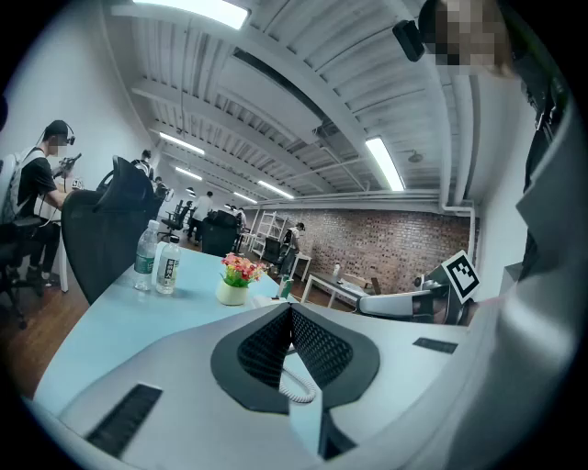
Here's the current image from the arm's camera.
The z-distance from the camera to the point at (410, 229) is 240.8cm.
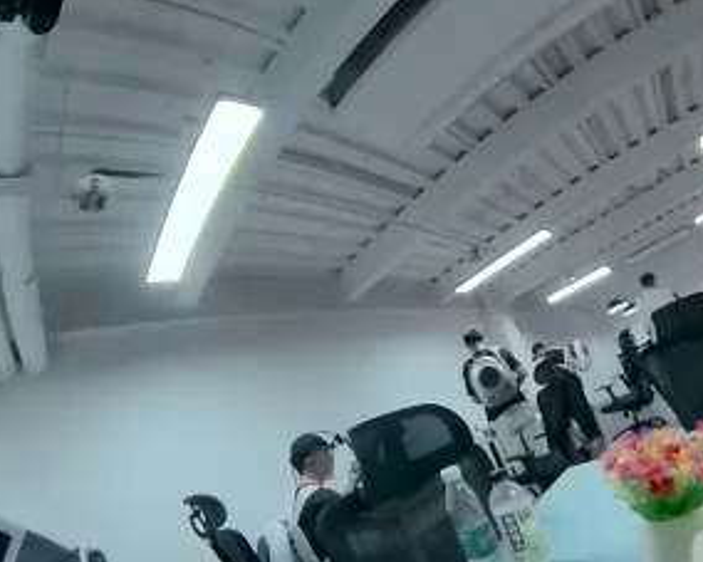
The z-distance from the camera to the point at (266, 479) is 258.3cm.
